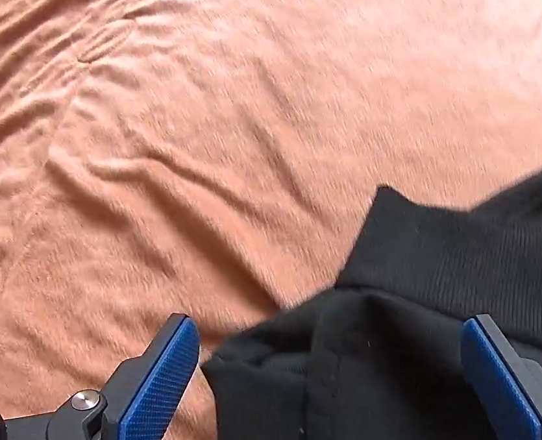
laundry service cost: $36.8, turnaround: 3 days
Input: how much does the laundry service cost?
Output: $36.8
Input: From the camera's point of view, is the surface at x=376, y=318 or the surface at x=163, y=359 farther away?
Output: It would be the surface at x=376, y=318.
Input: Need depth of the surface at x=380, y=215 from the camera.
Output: 0.161 meters or so.
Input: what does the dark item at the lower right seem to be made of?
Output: it looks like it's made of fabric, with a ribbed part.
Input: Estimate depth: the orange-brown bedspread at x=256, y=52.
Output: The depth is 0.228 meters.
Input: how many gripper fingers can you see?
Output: there are two gripper fingers in view.
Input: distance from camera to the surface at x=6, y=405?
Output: About 0.160 meters from the camera.
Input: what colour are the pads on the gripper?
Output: bright blue
